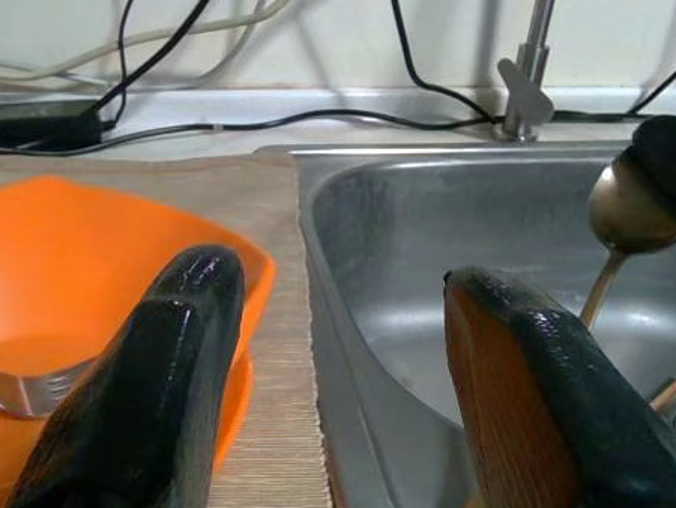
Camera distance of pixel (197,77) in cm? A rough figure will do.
58 centimeters.
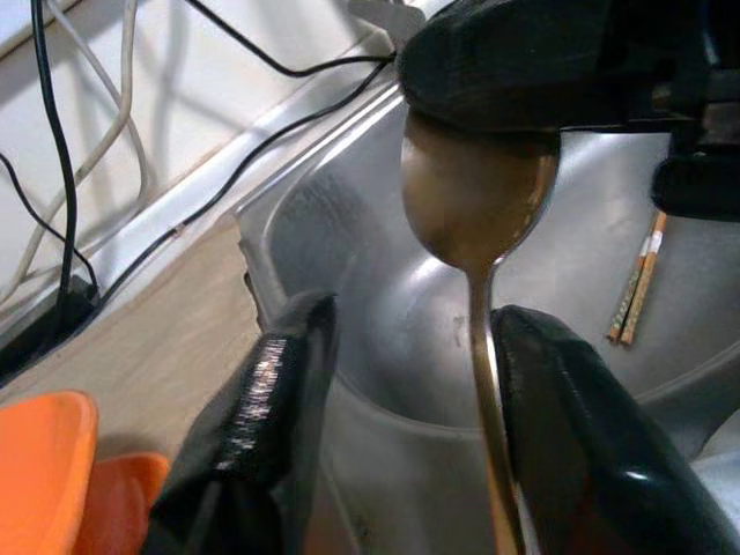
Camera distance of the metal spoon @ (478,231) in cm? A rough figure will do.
11 centimeters.
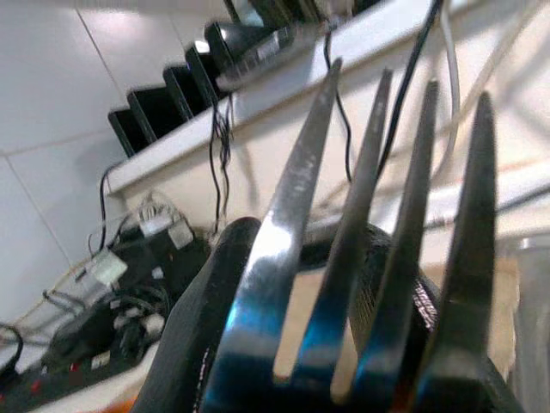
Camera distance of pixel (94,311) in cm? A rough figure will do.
42 centimeters.
